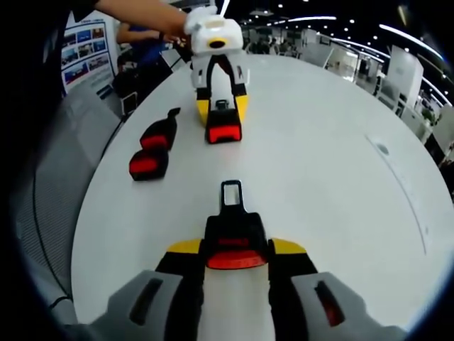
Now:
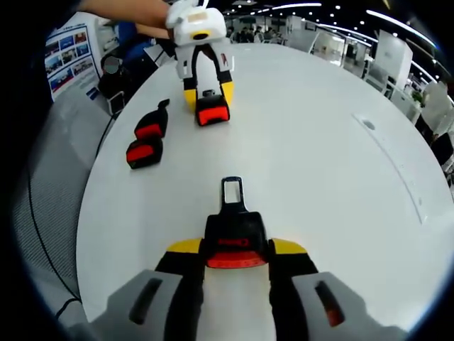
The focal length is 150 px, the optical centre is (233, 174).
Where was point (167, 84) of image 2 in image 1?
[180, 91]
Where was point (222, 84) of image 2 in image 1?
[236, 98]
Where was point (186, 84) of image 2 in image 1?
[200, 94]
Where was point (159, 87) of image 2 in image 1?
[171, 92]
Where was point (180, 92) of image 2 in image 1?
[192, 101]
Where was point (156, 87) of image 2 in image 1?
[168, 93]
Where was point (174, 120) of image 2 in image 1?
[183, 131]
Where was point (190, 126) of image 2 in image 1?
[200, 140]
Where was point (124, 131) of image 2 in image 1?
[132, 136]
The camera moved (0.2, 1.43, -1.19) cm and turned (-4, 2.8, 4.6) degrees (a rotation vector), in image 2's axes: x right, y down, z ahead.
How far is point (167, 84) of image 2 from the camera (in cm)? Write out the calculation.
In image 1: (180, 91)
Lens distortion: too large to triangulate
Estimated depth ≈ 39.5 cm
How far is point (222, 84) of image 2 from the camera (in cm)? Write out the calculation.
In image 1: (236, 98)
Lens distortion: too large to triangulate
Estimated depth ≈ 22.0 cm
